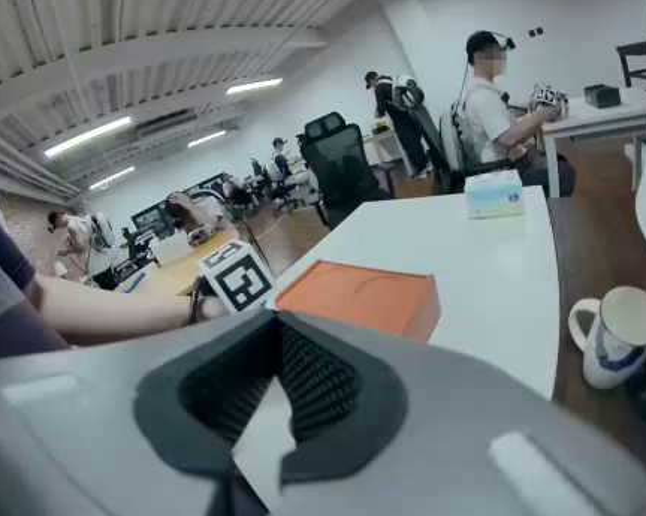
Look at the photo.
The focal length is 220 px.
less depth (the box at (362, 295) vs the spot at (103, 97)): The box at (362, 295).
